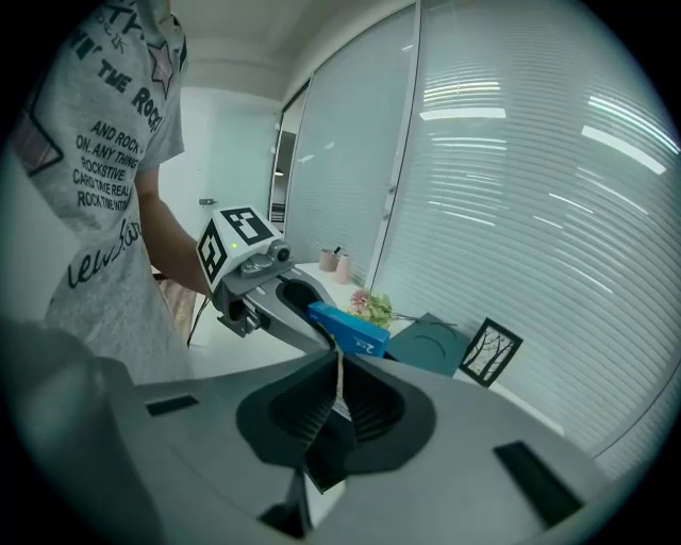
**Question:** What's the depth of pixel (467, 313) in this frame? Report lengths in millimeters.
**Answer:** 390 millimeters

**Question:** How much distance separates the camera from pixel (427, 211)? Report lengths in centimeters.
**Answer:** 46.0 centimeters

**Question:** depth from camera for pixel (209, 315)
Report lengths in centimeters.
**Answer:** 35.9 centimeters

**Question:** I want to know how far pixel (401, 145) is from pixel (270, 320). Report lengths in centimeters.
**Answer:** 66.3 centimeters

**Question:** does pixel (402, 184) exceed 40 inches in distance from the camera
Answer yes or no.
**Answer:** No

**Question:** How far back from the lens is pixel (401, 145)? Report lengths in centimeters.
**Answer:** 46.8 centimeters

